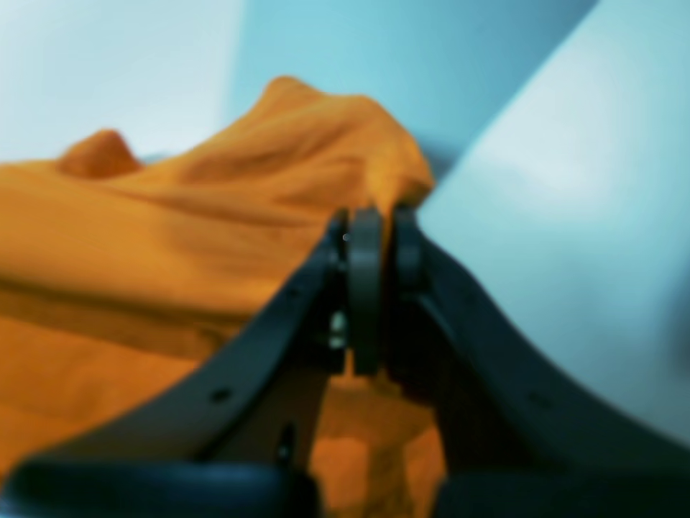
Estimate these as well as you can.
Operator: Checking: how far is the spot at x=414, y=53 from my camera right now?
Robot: 18.6 cm
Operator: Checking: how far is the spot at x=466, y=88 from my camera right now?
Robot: 17.8 cm
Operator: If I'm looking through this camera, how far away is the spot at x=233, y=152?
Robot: 16.5 cm
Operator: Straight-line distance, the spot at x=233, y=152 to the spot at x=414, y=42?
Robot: 10.1 cm
